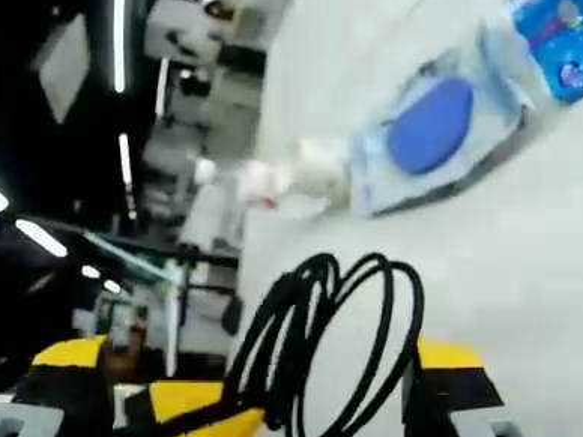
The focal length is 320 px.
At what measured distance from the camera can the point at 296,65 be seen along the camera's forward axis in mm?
683

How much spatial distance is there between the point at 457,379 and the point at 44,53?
3.508 m

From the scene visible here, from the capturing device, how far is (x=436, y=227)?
24.2 cm

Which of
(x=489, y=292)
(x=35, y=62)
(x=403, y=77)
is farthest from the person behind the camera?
(x=35, y=62)

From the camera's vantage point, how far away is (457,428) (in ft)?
0.189

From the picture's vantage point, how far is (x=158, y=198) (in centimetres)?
499.7

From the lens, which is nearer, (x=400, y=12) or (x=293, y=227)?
(x=400, y=12)

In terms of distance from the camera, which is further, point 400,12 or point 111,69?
point 111,69

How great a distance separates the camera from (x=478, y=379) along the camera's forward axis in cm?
7.8

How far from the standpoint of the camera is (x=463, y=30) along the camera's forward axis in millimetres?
224

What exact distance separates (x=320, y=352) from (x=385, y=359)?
0.385ft

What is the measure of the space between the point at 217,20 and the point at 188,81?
7.114 feet

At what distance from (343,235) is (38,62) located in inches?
129.07

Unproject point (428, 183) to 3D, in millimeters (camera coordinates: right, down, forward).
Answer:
(114, -27, 245)

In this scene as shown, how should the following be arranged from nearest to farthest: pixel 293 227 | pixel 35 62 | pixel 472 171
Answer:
pixel 472 171
pixel 293 227
pixel 35 62

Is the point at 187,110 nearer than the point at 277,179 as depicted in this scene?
No

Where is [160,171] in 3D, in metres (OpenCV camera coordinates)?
(-2.146, -0.760, 4.871)

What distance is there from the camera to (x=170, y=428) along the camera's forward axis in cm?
10.7

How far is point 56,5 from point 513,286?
4.037 m

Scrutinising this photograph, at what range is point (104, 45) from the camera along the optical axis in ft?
11.445

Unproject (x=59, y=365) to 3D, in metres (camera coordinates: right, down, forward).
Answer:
(-0.067, 0.046, 0.069)

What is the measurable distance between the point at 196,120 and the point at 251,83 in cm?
122.8

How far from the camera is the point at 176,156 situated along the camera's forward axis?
4825 millimetres
